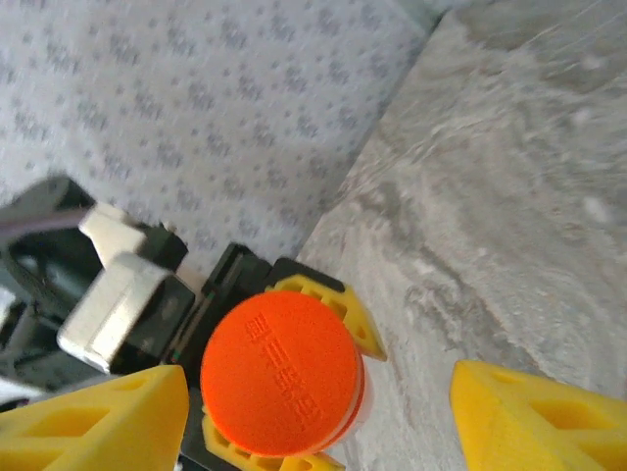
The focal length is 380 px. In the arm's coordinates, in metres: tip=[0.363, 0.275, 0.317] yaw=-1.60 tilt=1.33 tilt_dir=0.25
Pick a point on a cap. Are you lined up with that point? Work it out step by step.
Cap: pixel (282, 371)
Going straight down, the gripper lands: right of the image
Error right in the image: about -0.023 m
Error up in the image: about 0.012 m
Image right, in the arm's axes = (cos(yaw), sin(yaw)) = (cos(-1.60), sin(-1.60)) = (-0.029, -1.000)
Image up, in the arm's axes = (-sin(yaw), cos(yaw)) = (1.000, -0.029)
Move = error right * image right + error up * image up = -0.023 * (-0.029, -1.000) + 0.012 * (1.000, -0.029) = (0.013, 0.023) m
Target = tip + move = (0.363, 0.275) + (0.013, 0.023) = (0.376, 0.298) m
Length of the move = sqrt(0.013^2 + 0.023^2) = 0.026 m
Lined up (within 0.02 m)? 0.026 >= 0.02, so no
